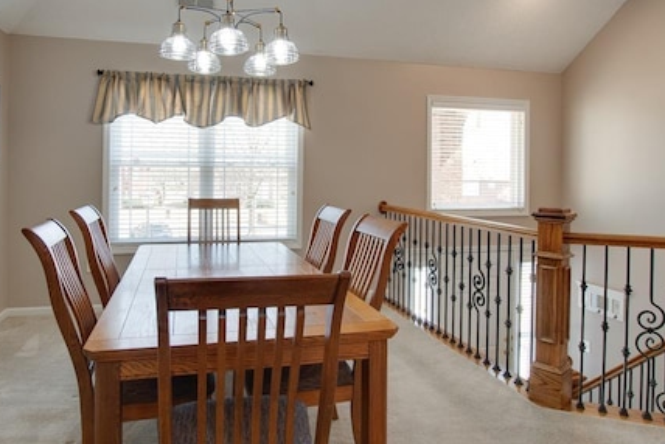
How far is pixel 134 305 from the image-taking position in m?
1.62

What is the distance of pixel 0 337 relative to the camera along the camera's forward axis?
308cm

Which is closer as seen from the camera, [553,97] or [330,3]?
[330,3]

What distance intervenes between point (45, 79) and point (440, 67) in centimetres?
371

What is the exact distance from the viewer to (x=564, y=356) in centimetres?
259

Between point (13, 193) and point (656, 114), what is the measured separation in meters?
5.63

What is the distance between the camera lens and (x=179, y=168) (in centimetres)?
379

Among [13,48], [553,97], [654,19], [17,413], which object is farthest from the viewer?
[553,97]

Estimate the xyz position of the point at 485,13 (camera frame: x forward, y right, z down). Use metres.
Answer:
(4.02, 1.38, -1.93)

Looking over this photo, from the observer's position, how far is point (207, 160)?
12.7 feet

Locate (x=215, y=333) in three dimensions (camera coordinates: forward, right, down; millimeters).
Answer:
(1407, -379, 347)

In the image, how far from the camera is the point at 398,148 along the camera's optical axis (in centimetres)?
445

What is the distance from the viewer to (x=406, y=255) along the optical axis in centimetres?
439

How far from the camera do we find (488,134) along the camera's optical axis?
15.8 ft

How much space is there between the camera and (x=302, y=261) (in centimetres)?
250

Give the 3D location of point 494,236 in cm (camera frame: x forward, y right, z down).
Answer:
(497, 171, 13)

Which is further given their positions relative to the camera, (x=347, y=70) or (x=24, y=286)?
(x=347, y=70)

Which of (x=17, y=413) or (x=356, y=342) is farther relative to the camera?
(x=17, y=413)

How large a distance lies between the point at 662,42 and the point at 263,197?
379 cm

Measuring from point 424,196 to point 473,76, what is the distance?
137 cm

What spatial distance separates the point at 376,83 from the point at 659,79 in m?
2.47

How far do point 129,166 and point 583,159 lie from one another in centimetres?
456

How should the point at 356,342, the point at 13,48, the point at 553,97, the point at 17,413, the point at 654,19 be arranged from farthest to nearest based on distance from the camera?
the point at 553,97 → the point at 654,19 → the point at 13,48 → the point at 17,413 → the point at 356,342
